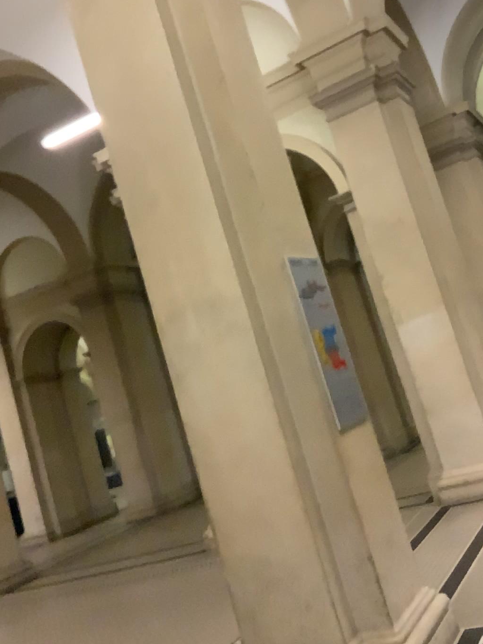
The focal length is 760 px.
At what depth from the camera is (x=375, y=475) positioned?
3869 millimetres

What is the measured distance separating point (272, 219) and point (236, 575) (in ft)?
5.74

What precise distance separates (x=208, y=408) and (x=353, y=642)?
125 centimetres

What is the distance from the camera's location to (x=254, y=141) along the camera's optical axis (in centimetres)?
391

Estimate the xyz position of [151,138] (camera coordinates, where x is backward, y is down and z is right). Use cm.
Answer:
(-388, -94, -46)

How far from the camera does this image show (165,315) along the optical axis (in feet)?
12.8

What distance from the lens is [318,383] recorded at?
3.74 m

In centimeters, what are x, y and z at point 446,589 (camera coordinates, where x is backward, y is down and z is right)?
(-460, 158, 121)

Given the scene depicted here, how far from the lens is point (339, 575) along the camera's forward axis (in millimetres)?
3610

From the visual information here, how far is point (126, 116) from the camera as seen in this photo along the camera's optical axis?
397 centimetres

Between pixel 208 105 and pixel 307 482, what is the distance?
1.93 m

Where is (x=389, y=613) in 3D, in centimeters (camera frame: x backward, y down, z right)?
(-365, 136, 69)

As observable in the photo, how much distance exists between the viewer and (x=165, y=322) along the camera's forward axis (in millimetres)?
3913

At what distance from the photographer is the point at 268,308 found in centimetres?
374

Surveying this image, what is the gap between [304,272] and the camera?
12.8ft
